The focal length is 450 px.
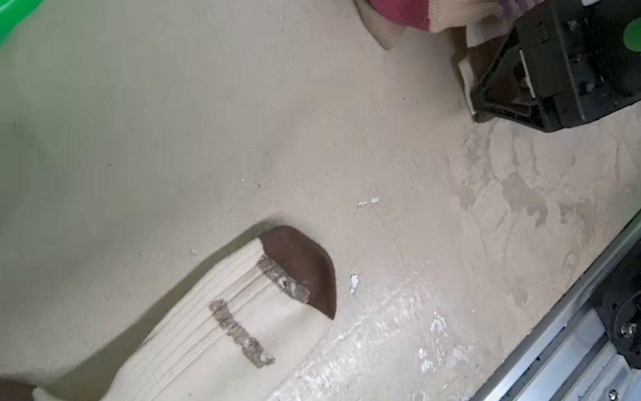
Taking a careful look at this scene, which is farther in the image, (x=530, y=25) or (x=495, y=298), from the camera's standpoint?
(x=495, y=298)

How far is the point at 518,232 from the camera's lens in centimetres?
32.4

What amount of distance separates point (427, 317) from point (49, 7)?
0.874 ft

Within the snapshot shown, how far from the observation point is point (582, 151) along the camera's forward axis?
356mm

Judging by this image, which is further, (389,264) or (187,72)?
(389,264)

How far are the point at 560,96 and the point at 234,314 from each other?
21.1cm

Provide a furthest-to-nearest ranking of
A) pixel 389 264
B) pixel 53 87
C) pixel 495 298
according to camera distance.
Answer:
pixel 495 298
pixel 389 264
pixel 53 87

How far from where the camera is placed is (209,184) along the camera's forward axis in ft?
0.850

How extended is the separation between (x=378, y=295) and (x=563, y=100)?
0.496 ft

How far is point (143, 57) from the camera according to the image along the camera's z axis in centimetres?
25.7

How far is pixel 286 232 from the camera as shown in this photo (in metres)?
0.264

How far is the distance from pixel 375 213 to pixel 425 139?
0.063 m

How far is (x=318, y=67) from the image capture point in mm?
288

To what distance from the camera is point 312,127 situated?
282mm

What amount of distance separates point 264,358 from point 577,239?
0.256 metres

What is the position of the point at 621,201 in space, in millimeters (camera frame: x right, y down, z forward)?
(258, 1, 364)

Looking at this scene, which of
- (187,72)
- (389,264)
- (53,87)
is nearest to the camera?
(53,87)

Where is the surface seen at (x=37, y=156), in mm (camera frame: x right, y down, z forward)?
(-135, -20, 236)

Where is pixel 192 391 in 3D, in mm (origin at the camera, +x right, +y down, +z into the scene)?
(-65, 93, 244)

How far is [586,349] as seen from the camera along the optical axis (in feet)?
1.088

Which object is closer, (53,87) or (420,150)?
(53,87)

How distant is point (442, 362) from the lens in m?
0.291

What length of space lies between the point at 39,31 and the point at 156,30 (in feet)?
0.176
